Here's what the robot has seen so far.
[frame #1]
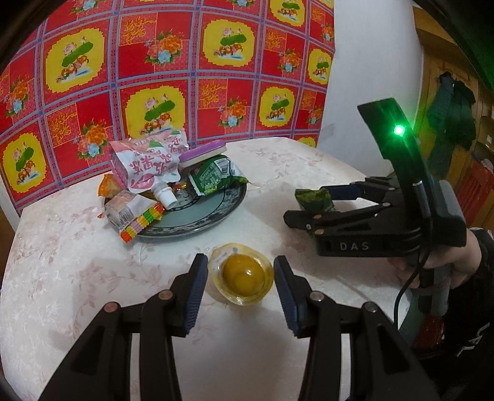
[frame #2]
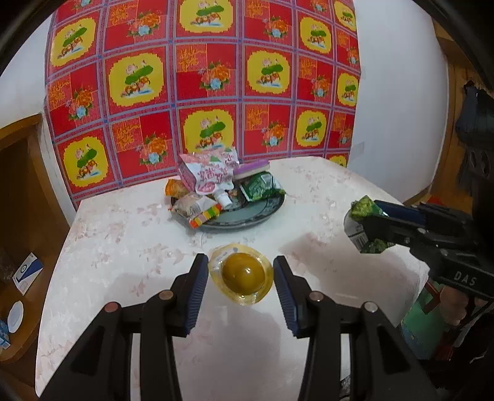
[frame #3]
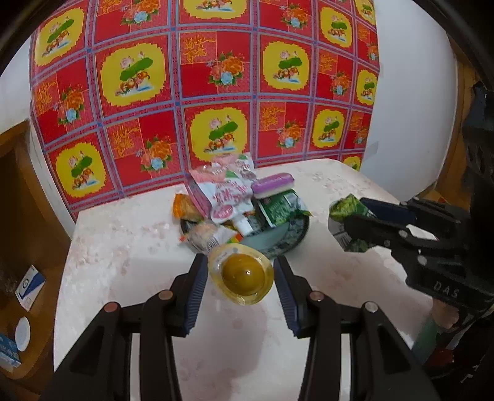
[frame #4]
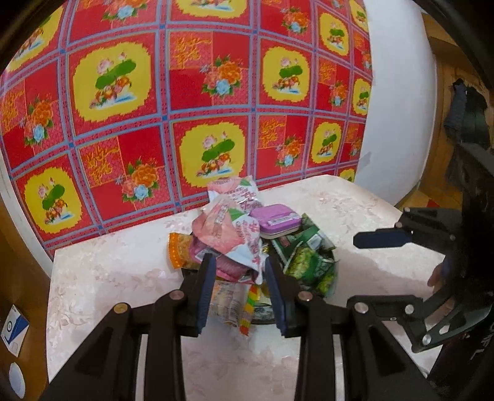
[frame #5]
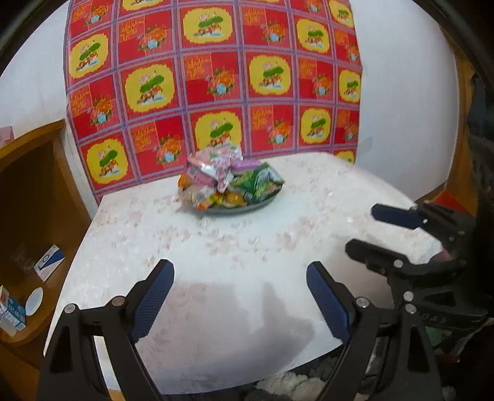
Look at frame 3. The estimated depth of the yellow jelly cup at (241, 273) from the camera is 106 millimetres.
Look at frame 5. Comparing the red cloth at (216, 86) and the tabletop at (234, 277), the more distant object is the red cloth.
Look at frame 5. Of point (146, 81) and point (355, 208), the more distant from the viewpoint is point (146, 81).
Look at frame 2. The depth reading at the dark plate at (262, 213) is 263 millimetres.
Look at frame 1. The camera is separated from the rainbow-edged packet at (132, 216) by 145 millimetres.
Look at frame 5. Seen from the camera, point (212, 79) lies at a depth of 358 millimetres.
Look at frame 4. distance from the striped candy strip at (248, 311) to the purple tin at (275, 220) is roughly 107 millimetres
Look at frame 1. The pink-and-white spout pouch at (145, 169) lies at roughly 171 millimetres from the camera.
